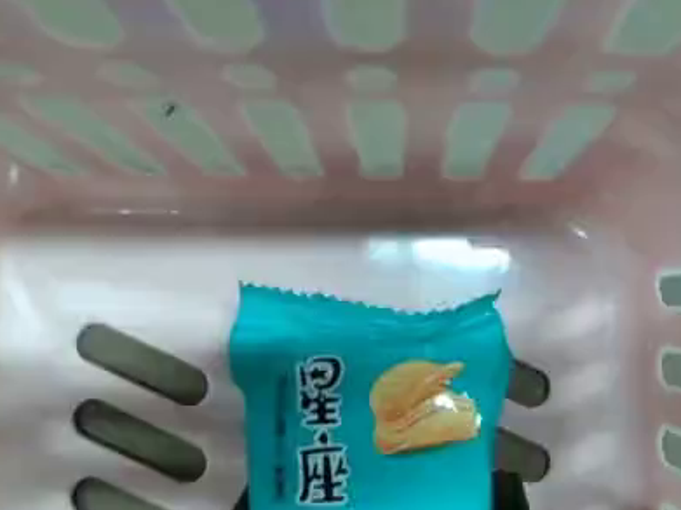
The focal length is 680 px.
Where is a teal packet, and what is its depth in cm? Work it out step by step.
Pixel: (373, 406)
Edge pixels: (250, 480), (490, 491)
Apparent size = √((490 − 250)² + (491 − 480)²) = 240 px
Physical size ≈ 4.2 cm
Distance from the camera = focal length × physical size ÷ apparent size = 680 × 4.2 ÷ 240 = 11.9 cm
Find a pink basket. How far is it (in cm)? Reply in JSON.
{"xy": [647, 89], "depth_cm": 9.4}
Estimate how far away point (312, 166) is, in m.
0.14
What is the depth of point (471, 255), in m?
0.16
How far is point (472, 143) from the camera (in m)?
0.12
